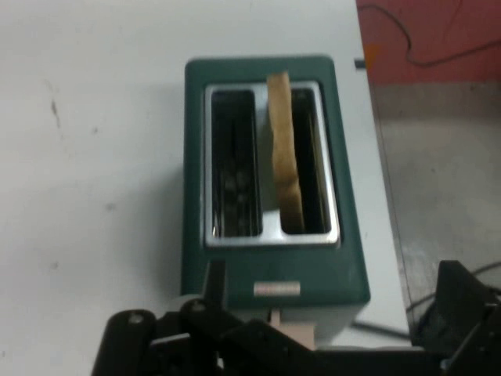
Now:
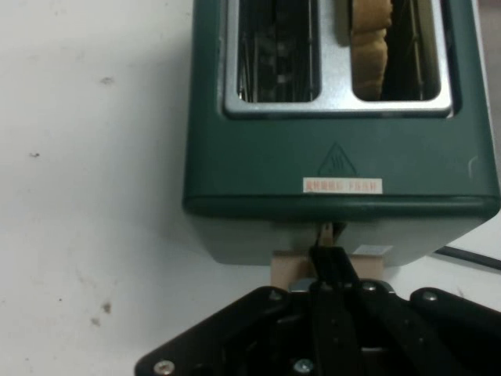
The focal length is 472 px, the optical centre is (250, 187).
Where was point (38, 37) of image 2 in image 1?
[57, 174]
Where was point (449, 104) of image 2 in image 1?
[337, 237]
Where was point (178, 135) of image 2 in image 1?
[166, 246]
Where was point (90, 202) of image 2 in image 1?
[98, 301]
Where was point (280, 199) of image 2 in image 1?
[240, 299]
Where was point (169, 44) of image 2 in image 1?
[158, 177]
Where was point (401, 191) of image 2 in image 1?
[311, 291]
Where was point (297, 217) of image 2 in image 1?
[251, 309]
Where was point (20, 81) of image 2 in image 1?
[43, 208]
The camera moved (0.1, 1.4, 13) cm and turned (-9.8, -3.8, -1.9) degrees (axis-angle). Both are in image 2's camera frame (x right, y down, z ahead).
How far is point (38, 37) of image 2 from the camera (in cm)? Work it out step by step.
Match in image 1: (57, 174)
Lens distortion: small
Without the rotation = (57, 174) rotated by (9.8, 3.8, 1.9) degrees = (91, 87)
Parallax in x = 91 − 38 = 53 px
Pixels from centre = 91 − 250 = -159 px
Depth = (focal length × move right − pixels from centre × move ahead) ÷ parallax = (472 × 0.1 − (-159) × 13) ÷ 53 = (47.2 − (-2067)) ÷ 53 = 2114.2 ÷ 53 = 39.9 cm
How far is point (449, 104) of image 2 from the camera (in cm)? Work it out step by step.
Match in image 1: (337, 237)
Lens distortion: small
Without the rotation = (337, 237) rotated by (9.8, 3.8, 1.9) degrees = (369, 160)
Parallax in x = 369 − 449 = -80 px
Pixels from centre = 369 − 250 = 119 px
Depth = (focal length × move right − pixels from centre × move ahead) ÷ parallax = (472 × 0.1 − 119 × 13) ÷ (-80) = (47.2 − 1547) ÷ (-80) = -1499.8 ÷ (-80) = 18.7 cm
